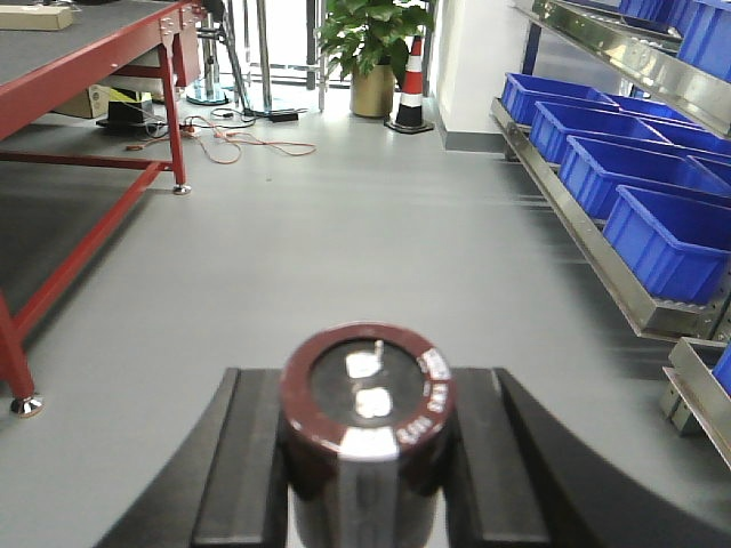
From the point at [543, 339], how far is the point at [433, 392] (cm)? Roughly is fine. 191 cm
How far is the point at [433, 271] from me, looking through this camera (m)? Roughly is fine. 2.28 m
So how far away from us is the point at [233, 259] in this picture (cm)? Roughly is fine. 225 cm
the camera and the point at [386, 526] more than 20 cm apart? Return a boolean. false
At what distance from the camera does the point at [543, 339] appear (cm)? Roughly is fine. 190 cm
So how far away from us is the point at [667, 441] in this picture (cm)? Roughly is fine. 154 cm
